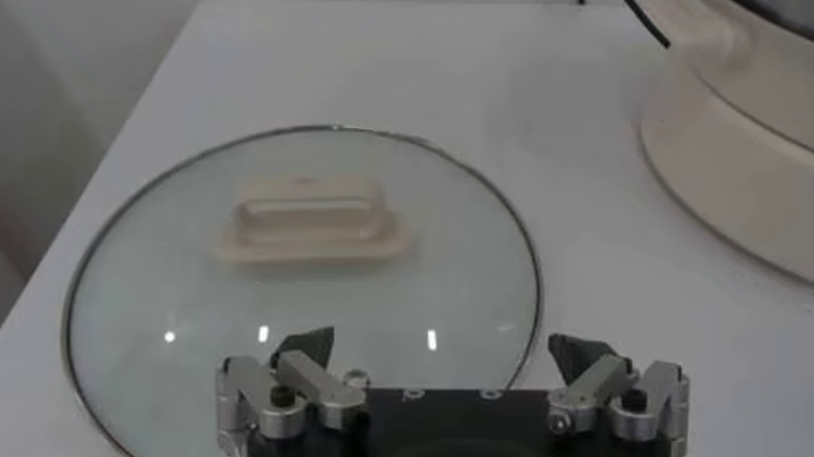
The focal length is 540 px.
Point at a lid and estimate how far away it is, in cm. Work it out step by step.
Location: (323, 226)
Edge pixels: (73, 382), (510, 208)
Apparent size = sqrt((510 - 73)^2 + (382 - 208)^2) = 470 px
Actual size ≈ 28.6 cm
Distance = focal length * actual size / apparent size = 540 * 28.6 / 470 = 32.9 cm
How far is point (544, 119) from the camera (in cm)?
48.4
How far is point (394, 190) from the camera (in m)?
0.393
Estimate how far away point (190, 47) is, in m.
0.541
